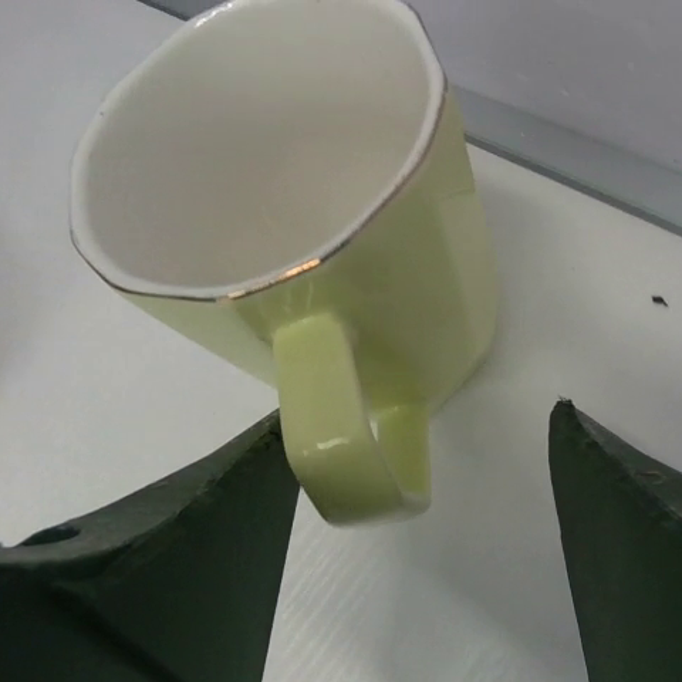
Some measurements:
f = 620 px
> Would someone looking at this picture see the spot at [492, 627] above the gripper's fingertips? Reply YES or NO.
NO.
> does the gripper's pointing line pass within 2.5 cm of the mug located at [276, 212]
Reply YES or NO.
NO
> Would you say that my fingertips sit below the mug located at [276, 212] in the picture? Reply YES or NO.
YES.
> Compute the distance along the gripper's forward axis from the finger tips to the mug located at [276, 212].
48 mm forward.
